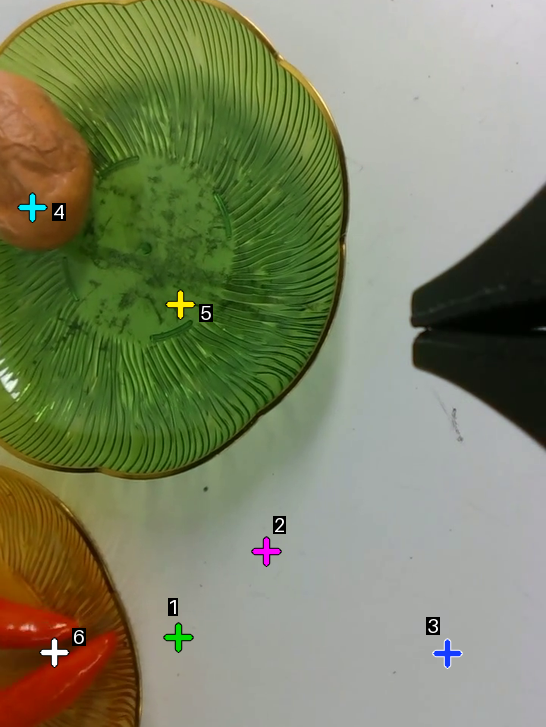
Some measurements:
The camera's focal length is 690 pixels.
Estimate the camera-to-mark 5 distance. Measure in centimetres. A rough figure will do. That's 39 cm.
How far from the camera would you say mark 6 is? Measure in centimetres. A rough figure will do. Its depth is about 40 cm.
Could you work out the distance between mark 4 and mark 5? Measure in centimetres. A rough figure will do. Just about 9 cm.
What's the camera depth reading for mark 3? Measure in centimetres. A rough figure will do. Maybe 34 cm.
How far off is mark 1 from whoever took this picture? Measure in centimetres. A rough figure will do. Its depth is about 39 cm.
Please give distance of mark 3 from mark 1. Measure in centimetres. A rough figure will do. ~15 cm
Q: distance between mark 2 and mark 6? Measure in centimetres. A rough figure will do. My estimate is 14 cm.
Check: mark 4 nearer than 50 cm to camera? yes
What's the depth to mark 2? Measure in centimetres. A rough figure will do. Depth: 37 cm.
